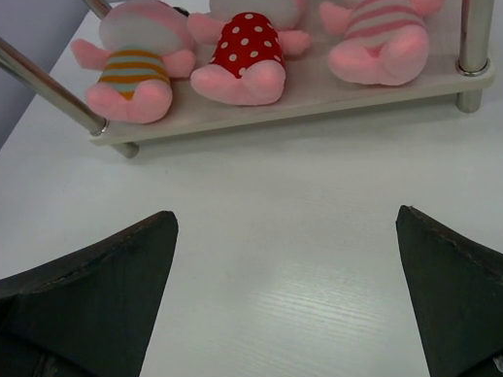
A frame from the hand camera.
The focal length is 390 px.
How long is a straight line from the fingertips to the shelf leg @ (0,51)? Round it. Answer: 40 cm
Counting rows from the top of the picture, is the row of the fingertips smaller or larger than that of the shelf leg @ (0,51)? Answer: larger
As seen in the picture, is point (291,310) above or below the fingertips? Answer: below
